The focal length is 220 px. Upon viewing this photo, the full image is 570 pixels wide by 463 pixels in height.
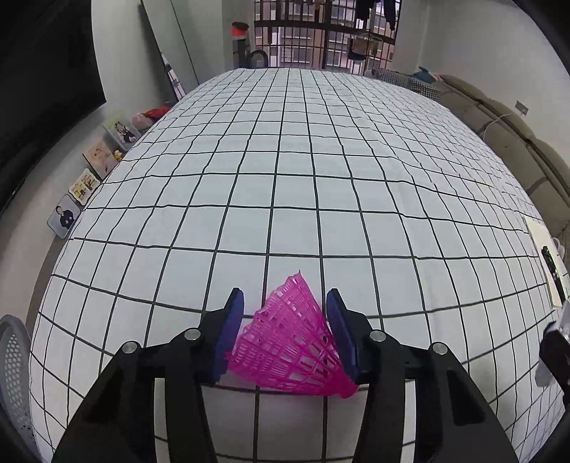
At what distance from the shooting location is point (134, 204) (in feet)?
0.609

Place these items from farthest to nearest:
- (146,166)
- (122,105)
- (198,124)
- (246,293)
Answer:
1. (122,105)
2. (198,124)
3. (146,166)
4. (246,293)

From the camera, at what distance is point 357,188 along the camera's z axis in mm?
203

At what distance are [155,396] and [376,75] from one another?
302.9 cm

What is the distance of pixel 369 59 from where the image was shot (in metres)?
2.411

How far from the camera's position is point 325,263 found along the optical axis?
15.3 cm

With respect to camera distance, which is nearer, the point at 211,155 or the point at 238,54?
the point at 211,155

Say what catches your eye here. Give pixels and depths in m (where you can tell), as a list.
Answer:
- pink plastic shuttlecock [296, 342]: 0.094 m
- grey perforated basket [13, 360]
- checked tablecloth [285, 178]: 0.208 m

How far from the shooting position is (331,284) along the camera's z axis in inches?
5.63

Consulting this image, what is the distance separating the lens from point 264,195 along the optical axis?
0.193m

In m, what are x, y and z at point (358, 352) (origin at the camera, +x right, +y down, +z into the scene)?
(0.027, 0.042, 0.068)

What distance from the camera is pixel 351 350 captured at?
2.79 inches

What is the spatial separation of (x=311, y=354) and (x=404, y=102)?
652 millimetres

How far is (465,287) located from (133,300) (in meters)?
0.268

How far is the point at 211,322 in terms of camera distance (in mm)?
82

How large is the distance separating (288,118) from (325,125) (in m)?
0.060

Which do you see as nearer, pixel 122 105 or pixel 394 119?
pixel 394 119

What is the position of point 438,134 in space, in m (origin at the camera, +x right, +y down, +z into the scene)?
(0.319, -0.216, 0.334)
